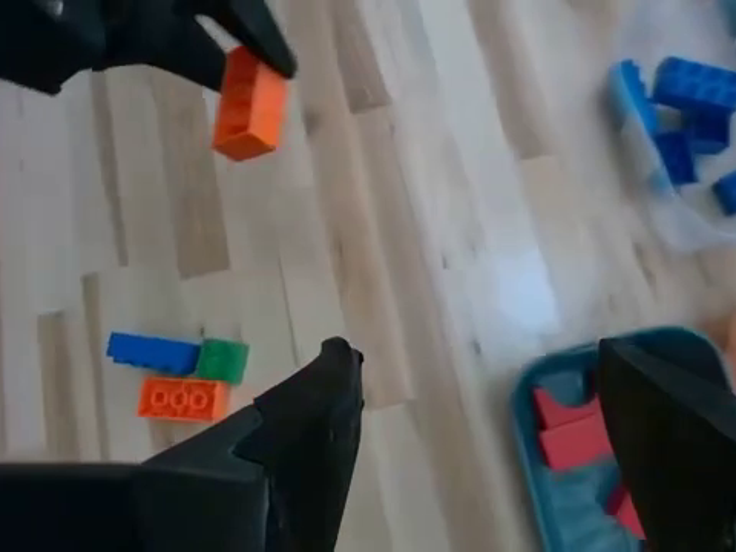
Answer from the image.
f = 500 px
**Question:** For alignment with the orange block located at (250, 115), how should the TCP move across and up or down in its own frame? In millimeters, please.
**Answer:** 106 millimeters left and 45 millimeters up

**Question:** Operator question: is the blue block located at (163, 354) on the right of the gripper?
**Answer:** no

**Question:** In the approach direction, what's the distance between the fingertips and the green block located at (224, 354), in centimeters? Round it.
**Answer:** 26 centimeters

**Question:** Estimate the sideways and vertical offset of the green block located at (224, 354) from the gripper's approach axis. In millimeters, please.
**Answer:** 177 millimeters left and 141 millimeters down

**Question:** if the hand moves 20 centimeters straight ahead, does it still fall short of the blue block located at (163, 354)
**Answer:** yes

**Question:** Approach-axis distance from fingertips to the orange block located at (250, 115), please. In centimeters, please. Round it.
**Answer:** 18 centimeters

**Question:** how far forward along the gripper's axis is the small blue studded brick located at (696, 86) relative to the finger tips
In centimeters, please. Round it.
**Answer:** 33 centimeters

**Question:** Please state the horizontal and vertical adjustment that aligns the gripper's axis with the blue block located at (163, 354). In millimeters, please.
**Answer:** 222 millimeters left and 136 millimeters down

